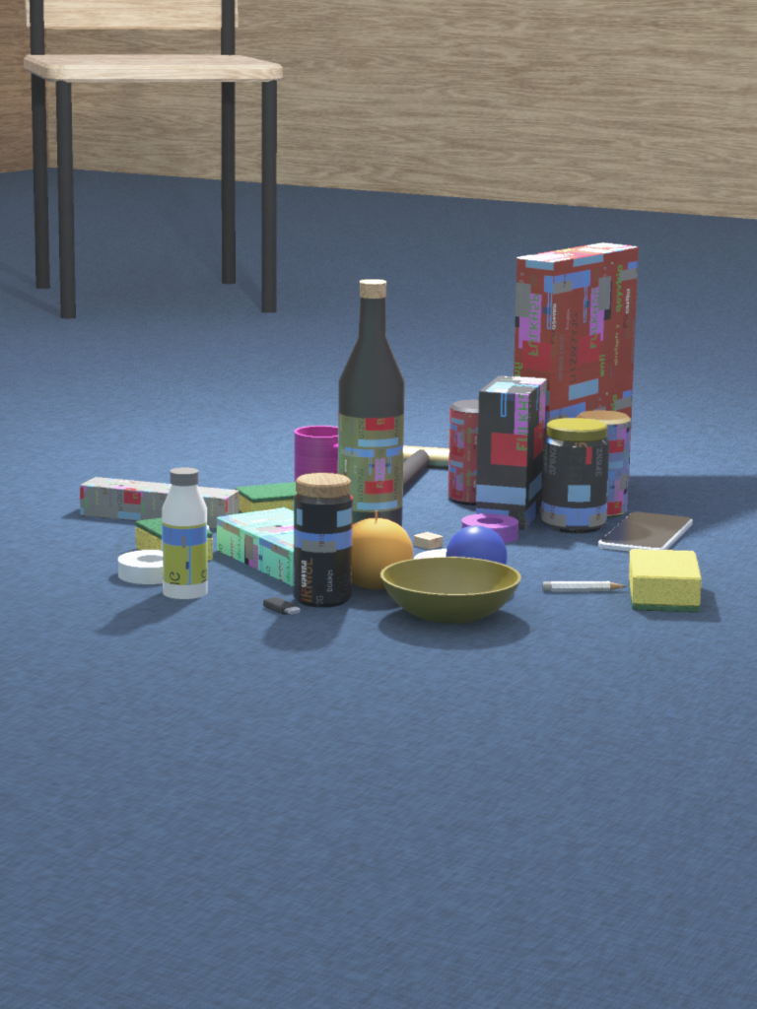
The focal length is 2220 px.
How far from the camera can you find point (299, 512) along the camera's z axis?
2295 millimetres

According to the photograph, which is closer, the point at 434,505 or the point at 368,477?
the point at 368,477

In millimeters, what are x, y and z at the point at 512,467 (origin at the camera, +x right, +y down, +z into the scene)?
(158, -44, 2623)

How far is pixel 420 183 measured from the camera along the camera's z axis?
6.27 meters

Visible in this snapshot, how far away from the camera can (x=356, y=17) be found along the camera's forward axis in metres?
6.26

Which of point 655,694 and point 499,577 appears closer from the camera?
point 655,694

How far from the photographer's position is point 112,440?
10.115ft

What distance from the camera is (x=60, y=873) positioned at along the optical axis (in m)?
1.64

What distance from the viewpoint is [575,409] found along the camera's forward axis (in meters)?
2.75

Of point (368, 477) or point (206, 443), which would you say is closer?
point (368, 477)

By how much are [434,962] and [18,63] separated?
5573 millimetres

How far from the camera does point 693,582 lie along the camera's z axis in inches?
90.84

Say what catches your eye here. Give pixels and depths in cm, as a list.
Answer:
- sponge [664, 580]: 230.9 cm
- bottle [184, 537]: 232.2 cm

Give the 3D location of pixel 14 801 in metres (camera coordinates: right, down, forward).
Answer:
(-0.292, 0.238, 1.778)

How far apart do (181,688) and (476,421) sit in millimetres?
781

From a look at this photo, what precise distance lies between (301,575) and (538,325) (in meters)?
0.56

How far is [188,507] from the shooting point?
7.602 feet

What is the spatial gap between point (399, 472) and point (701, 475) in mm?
546
